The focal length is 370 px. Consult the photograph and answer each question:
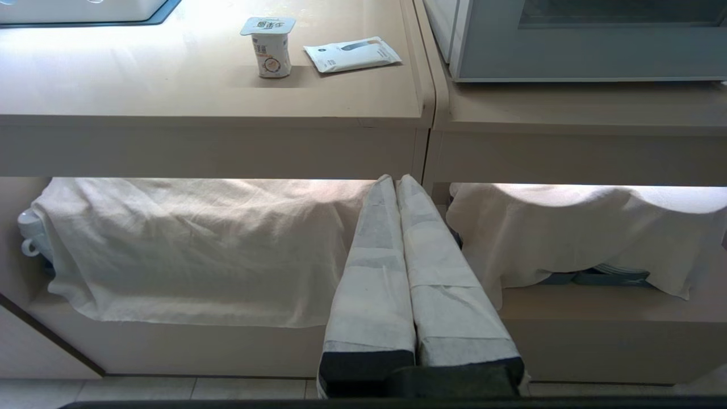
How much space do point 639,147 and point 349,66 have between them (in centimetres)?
38.4

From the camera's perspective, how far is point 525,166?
0.475 m

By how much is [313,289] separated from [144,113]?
1.541 feet

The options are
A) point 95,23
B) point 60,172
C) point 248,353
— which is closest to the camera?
point 60,172

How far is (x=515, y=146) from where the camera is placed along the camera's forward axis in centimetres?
45.3

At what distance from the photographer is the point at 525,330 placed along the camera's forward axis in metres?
0.830

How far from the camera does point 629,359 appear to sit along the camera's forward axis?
935mm

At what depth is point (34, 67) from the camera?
20.54 inches

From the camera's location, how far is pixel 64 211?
76.2 cm

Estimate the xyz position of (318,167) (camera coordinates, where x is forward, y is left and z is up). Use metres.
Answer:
(0.484, 0.058, 0.055)

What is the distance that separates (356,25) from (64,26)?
1.650ft

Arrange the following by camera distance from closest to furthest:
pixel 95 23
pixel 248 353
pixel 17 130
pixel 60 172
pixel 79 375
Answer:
1. pixel 17 130
2. pixel 60 172
3. pixel 95 23
4. pixel 248 353
5. pixel 79 375

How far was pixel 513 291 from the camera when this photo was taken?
0.832 m

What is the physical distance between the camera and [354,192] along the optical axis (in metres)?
0.741

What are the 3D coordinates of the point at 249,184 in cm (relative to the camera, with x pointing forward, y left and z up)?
(79.0, 24.4, 5.3)

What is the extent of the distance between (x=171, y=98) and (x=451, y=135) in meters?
0.349

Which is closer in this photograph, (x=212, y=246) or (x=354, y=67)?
(x=354, y=67)

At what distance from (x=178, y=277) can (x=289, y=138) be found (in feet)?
1.737

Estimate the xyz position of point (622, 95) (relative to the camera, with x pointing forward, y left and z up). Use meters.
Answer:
(0.472, -0.334, 0.148)

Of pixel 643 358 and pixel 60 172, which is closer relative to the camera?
pixel 60 172

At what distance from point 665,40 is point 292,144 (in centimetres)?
46.6

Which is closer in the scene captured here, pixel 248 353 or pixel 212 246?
pixel 212 246

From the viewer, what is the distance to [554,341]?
2.834 ft
